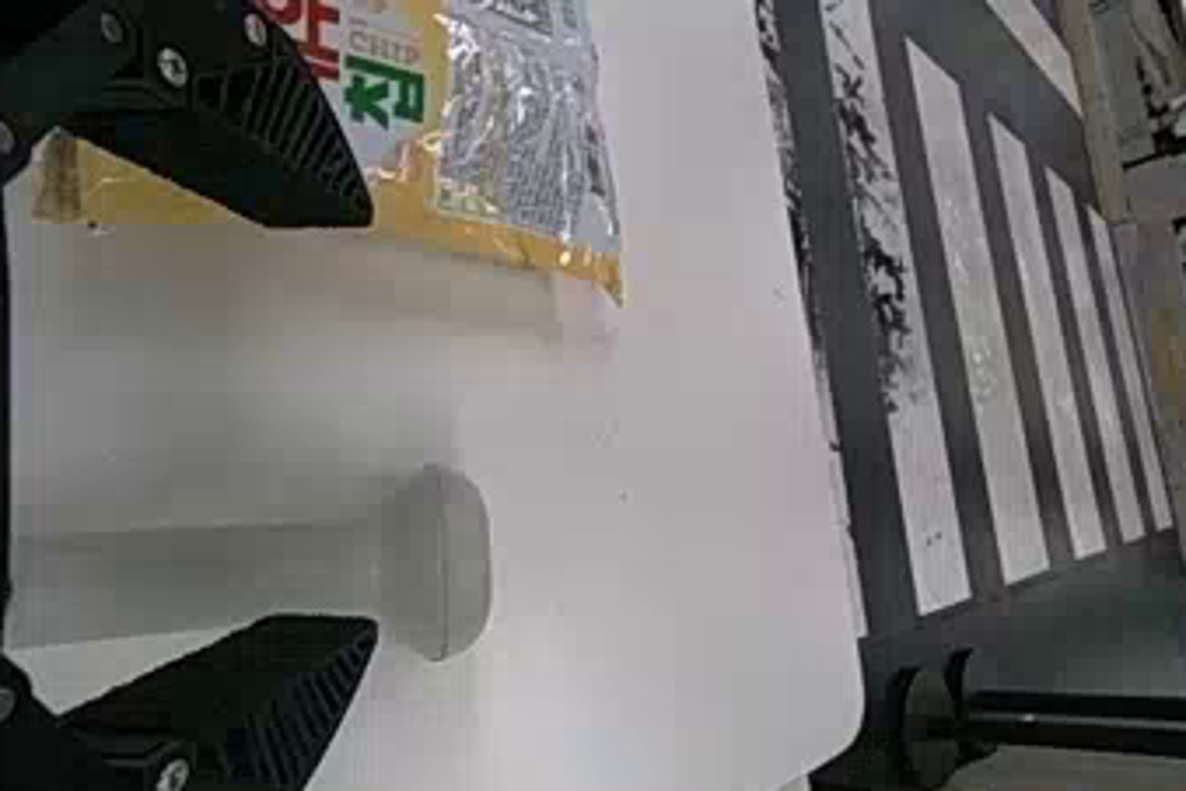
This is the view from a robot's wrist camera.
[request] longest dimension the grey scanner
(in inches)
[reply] Somewhere around 2.6 inches.
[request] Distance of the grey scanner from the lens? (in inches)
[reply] The depth is 9.8 inches.
